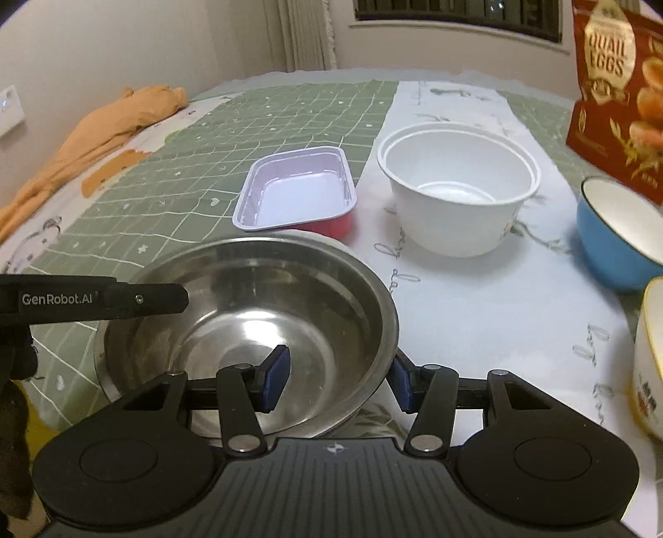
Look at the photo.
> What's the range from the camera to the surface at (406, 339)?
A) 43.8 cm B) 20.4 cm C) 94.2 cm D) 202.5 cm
B
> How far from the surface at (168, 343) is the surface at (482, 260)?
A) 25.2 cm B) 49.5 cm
A
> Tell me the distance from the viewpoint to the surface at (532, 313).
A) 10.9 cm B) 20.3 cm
B
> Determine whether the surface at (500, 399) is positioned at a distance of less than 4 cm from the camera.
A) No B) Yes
A
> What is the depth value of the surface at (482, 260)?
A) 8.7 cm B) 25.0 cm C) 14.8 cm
B
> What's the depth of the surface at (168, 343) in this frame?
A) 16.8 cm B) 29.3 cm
A
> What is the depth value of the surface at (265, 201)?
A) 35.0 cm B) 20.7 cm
A
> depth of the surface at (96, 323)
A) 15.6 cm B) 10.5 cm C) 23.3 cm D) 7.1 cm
C
